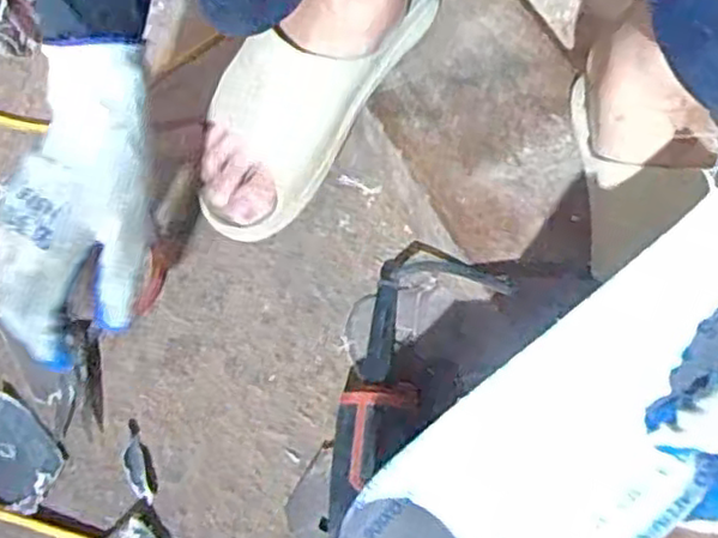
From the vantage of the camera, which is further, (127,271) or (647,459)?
(127,271)

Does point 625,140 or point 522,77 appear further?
point 522,77

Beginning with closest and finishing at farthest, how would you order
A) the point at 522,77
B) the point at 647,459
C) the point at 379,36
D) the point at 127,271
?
the point at 647,459 → the point at 127,271 → the point at 379,36 → the point at 522,77

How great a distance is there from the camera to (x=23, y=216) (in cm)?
38.2

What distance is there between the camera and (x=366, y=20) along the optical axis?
44.6 centimetres

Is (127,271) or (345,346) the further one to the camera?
(345,346)

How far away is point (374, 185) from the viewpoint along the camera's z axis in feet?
1.800

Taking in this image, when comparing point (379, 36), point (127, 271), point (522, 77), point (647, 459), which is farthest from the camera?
point (522, 77)

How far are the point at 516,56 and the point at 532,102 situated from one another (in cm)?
4.0

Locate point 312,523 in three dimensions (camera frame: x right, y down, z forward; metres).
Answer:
(-0.028, 0.149, 0.450)

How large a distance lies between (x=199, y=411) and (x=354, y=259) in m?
0.146

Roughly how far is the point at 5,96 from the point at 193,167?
0.163 metres

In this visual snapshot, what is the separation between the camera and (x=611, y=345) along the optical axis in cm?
35.9

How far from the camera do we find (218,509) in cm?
45.5

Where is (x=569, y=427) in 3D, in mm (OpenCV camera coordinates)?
(98, 73, 366)

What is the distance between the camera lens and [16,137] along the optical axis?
0.540m

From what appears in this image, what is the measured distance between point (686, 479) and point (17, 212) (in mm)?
346

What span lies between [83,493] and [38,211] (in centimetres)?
17.9

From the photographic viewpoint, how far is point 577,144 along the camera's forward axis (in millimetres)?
500

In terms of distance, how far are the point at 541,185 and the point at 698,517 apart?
22.7 cm

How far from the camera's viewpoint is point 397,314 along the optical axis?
0.509 metres

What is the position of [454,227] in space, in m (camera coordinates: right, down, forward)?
(0.059, -0.026, 0.482)

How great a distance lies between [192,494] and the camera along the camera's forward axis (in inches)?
17.95
